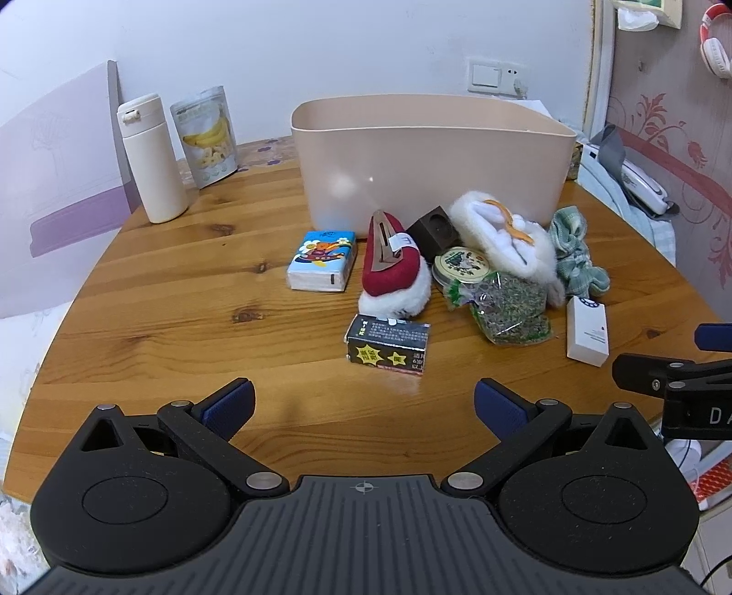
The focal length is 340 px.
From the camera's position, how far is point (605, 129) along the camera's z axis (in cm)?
59.1

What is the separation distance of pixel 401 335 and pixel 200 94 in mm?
498

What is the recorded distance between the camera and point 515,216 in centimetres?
25.2

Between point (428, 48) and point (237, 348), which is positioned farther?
point (428, 48)

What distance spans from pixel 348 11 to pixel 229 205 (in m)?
0.49

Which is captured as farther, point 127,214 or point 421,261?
point 127,214

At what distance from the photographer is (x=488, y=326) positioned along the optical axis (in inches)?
8.70

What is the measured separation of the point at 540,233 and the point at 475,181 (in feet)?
0.27

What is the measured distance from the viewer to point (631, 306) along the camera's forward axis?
0.25 m

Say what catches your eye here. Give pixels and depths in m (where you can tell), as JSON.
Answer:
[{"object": "black carton", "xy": [388, 344], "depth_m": 0.211}, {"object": "red fluffy slipper", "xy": [394, 275], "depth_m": 0.227}, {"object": "white box", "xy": [588, 330], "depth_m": 0.217}, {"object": "round wooden table", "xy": [183, 321], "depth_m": 0.265}, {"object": "banana snack pouch", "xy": [208, 135], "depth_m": 0.460}, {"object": "purple board", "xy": [55, 192]}]

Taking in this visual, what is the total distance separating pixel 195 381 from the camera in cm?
22.0

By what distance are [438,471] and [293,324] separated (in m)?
0.15

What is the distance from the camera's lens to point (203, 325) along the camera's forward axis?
260mm

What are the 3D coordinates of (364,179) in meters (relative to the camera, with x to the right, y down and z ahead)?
(0.000, -0.103, 0.279)

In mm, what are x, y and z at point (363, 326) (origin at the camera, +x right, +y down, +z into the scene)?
(-1, 17, 223)

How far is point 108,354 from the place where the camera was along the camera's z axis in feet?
0.78

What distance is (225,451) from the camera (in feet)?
0.23

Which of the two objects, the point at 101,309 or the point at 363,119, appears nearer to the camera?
the point at 101,309
